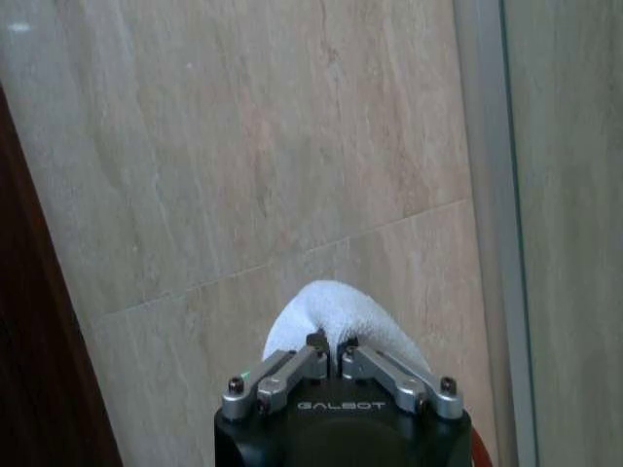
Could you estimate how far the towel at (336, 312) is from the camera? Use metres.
I'd say 0.189 m.
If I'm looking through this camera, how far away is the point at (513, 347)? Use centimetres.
It's roughly 34.8 cm from the lens.
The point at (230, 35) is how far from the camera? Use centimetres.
32.4 cm from the camera.
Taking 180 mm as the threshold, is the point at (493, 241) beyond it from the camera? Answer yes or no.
yes
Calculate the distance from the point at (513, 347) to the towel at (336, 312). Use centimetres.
It comes to 26.8 cm.
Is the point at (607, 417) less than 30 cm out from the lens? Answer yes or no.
no
